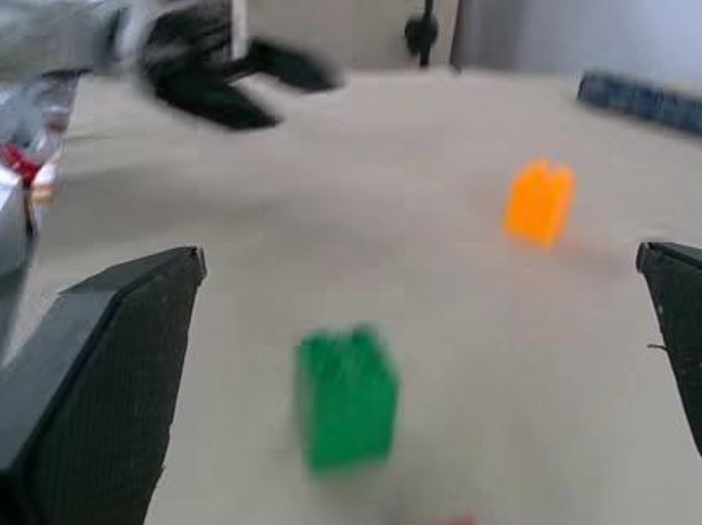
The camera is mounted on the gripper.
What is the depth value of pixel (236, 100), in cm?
38.9
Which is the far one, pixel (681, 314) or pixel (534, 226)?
pixel (534, 226)
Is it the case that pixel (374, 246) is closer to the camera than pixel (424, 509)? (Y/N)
N
